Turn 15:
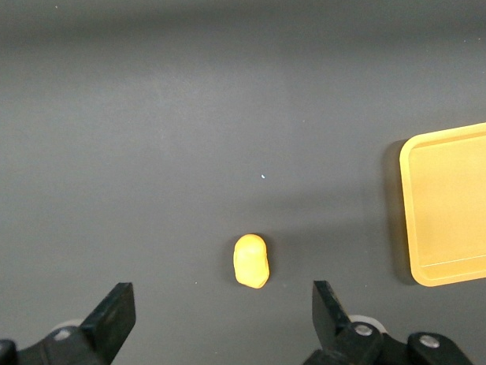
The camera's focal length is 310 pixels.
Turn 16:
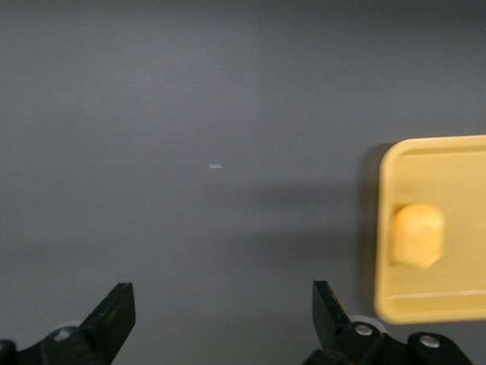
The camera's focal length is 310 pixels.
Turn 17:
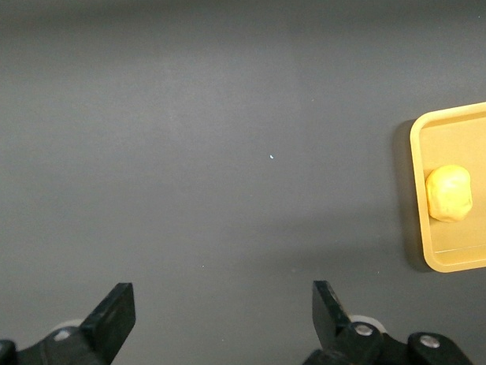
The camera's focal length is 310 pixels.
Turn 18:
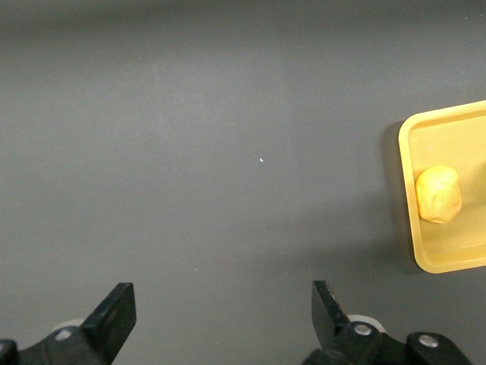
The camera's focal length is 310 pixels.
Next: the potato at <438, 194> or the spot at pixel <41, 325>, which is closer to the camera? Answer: The potato at <438, 194>.
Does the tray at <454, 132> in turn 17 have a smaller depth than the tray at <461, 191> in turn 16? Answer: No.
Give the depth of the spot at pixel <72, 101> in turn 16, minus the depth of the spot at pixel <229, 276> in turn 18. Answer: -0.14 m.
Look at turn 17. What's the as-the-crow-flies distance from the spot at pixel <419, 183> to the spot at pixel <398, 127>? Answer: 0.10 m.
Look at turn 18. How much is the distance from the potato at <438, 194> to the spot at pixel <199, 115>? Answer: 0.40 m.
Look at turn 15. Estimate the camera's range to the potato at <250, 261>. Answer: 0.49 m.
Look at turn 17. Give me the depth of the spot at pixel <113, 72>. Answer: 0.51 m.
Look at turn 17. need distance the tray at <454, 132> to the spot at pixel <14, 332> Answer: 0.85 m.
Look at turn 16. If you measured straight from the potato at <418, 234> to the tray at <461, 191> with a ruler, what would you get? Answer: 0.11 m.
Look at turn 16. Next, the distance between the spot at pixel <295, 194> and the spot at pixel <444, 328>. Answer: 0.32 m.
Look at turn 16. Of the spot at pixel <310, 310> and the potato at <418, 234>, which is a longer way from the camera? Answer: The spot at pixel <310, 310>.
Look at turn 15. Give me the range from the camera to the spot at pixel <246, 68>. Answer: 0.50 m.
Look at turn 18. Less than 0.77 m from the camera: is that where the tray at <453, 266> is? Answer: Yes.
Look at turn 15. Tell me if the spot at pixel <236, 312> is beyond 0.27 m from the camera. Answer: Yes.
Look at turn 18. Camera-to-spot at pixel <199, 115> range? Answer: 0.51 m.
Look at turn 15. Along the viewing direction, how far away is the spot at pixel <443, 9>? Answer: 0.49 m.
